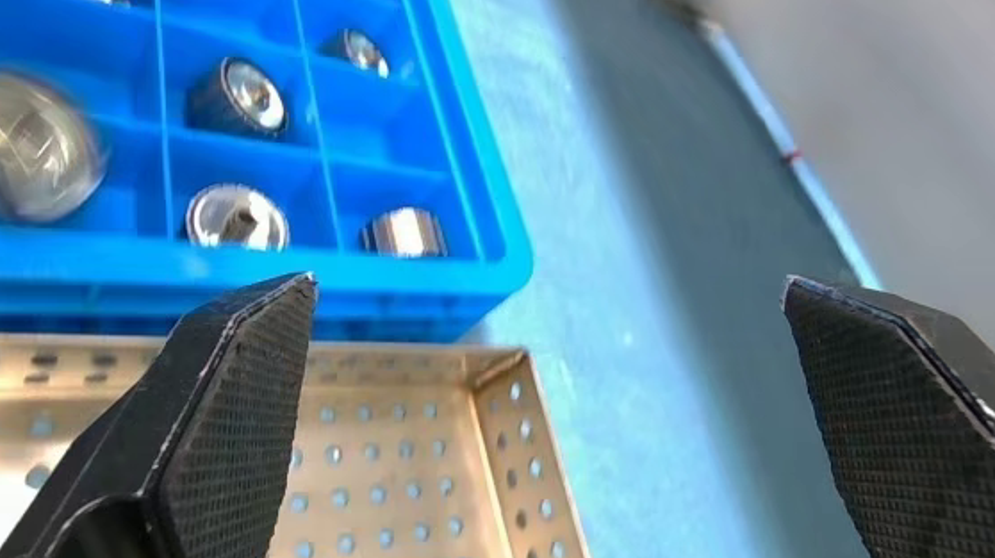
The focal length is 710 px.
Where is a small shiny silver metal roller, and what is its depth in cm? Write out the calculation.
Position in the image: (405, 232)
Edges: (361, 231), (441, 231)
Apparent size = 441 − 361 = 80 px
Physical size ≈ 3.1 cm
Depth = focal length × physical size ÷ apparent size = 710 × 3.1 ÷ 80 = 27.5 cm
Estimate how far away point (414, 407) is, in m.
0.26
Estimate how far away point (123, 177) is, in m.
0.23
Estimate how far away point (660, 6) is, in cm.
65.0
